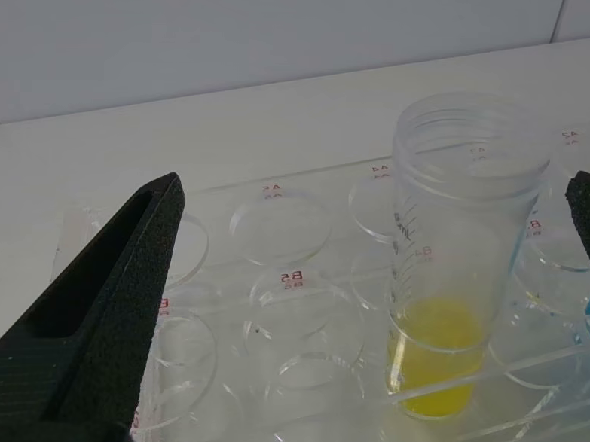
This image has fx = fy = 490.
Estimate how far from the lens the point at (499, 435) is. In centimetres, please.
=> 17.0
If I drew a straight line from the point at (277, 278) to the point at (499, 435), how long would it be? In centimetres, please.
=> 11.0
How much further from the lens than the point at (277, 278) is the point at (368, 175)? In centimetres, please.
=> 4.3
which one closer to camera, the point at (218, 335) or the point at (88, 361)?
=> point at (88, 361)
Which would the camera see as farther away: the point at (97, 341) or the point at (234, 380)?
=> point at (234, 380)
If I drew a straight line from the point at (218, 335) to the point at (368, 175), how long would it be? In centimetres, please.
=> 11.8
